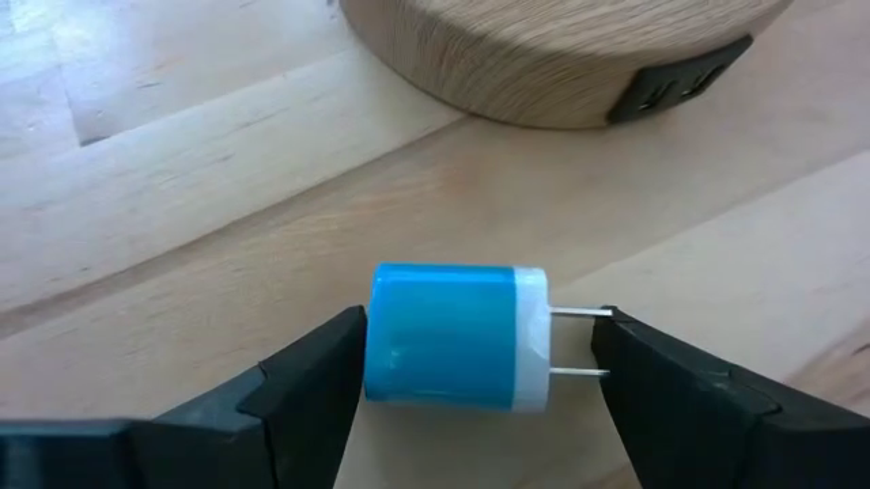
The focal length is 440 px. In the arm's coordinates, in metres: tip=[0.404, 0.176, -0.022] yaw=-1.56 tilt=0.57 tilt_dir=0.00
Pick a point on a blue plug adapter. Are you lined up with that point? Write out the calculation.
Blue plug adapter: pixel (456, 337)
Where the gripper would land: (479, 325)
Gap right in the picture ≈ -0.007 m
Gap up in the picture ≈ -0.004 m
Picture right, in the arm's axes = (cos(yaw), sin(yaw)) = (cos(-1.56), sin(-1.56)) = (0.011, -1.000)
Picture up, in the arm's axes = (-sin(yaw), cos(yaw)) = (1.000, 0.011)
Move = gap right · picture right + gap up · picture up = -0.007 · (0.011, -1.000) + (-0.004) · (1.000, 0.011) = (-0.004, 0.007) m
Goal = tip + move = (0.404, 0.176) + (-0.004, 0.007) = (0.400, 0.183) m
Length of the move = √((-0.004)² + 0.007²) = 0.008 m
Lined up (within 0.02 m)? 0.008 < 0.02, so yes
